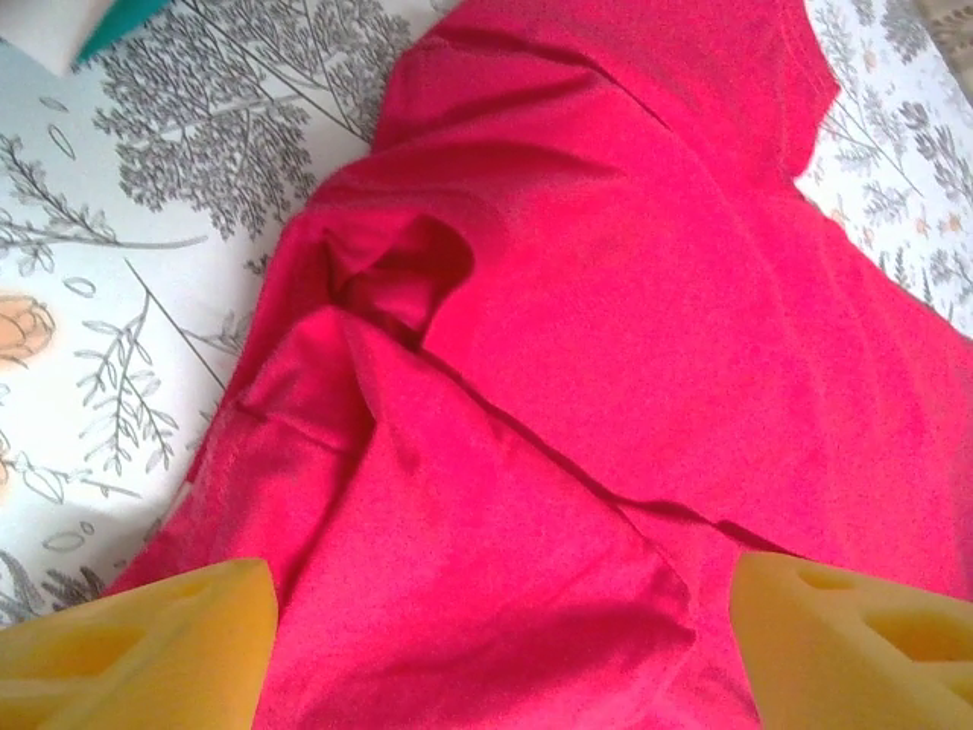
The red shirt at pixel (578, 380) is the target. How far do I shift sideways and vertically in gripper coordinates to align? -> 3.2 centimetres to the right, 3.7 centimetres down.
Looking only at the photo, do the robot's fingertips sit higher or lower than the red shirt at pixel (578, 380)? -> Lower.
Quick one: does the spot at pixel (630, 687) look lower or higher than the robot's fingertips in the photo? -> Lower.
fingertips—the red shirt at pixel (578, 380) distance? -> 14.9 centimetres.
